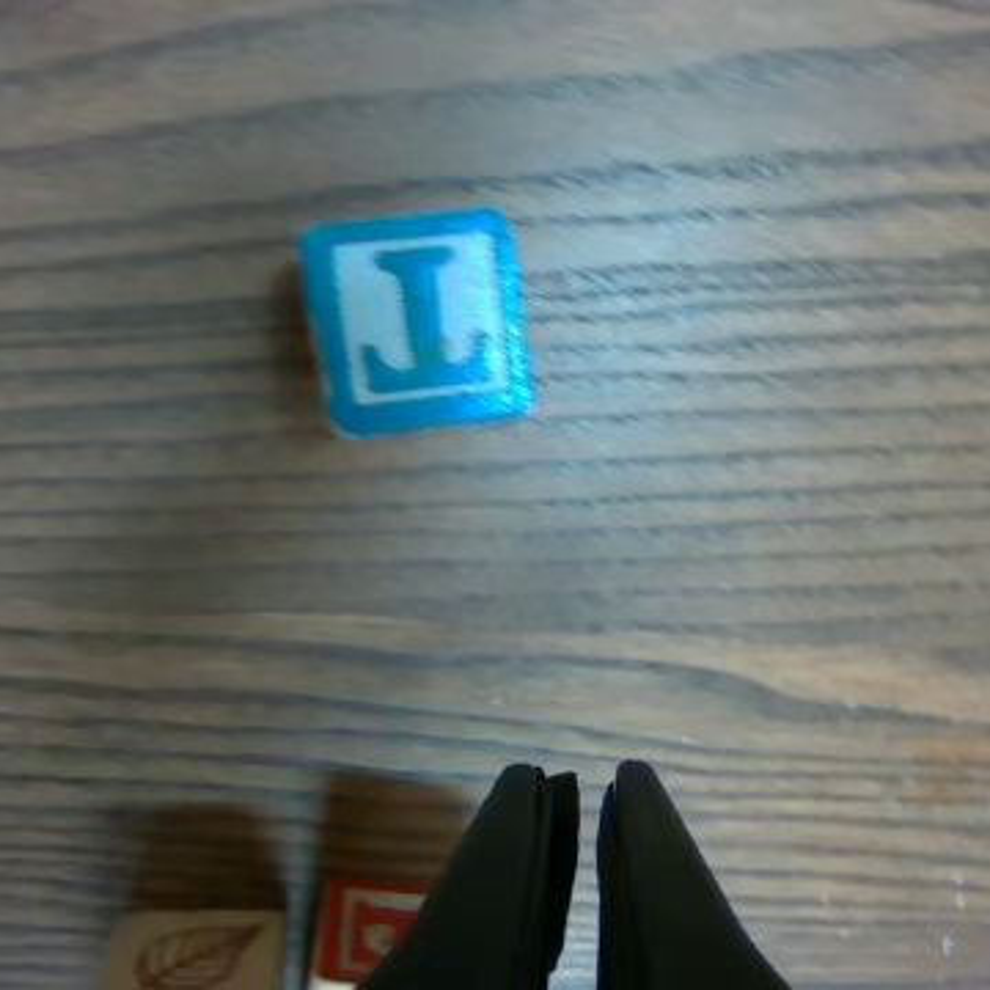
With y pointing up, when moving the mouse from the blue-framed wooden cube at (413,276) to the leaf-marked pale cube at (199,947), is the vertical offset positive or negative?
Negative.
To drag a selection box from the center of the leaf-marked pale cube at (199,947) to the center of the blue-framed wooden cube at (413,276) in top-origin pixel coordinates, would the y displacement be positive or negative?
Negative.
